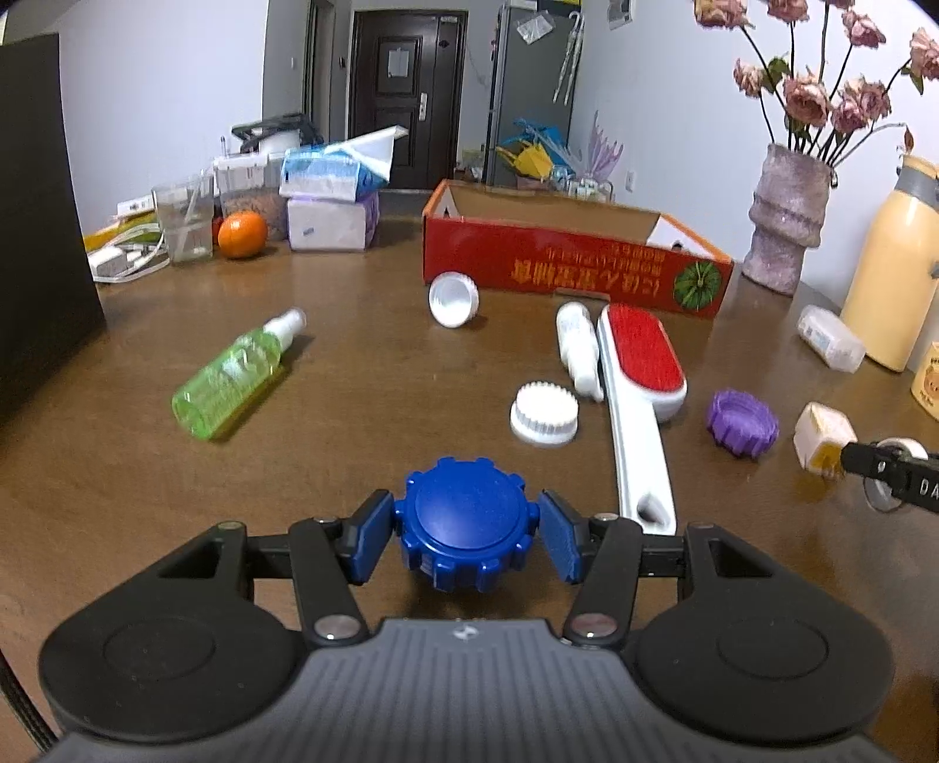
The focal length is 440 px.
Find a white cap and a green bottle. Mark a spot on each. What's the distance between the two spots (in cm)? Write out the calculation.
White cap: pixel (455, 295), depth: about 35.9 cm
Green bottle: pixel (220, 390), depth: about 23.5 cm
Gap in the image plane: about 15.9 cm
Depth gap = 35.9 - 23.5 = 12.4 cm
Total distance = sqrt(gap in the image plane^2 + depth gap^2) = sqrt(15.9^2 + 12.4^2) = 20.2 cm
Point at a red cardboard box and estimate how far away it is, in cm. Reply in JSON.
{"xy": [510, 239], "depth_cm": 40.5}
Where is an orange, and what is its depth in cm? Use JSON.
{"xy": [242, 234], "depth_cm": 46.5}
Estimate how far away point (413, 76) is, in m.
3.796
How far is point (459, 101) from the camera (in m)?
4.004
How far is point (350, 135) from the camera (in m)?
4.120
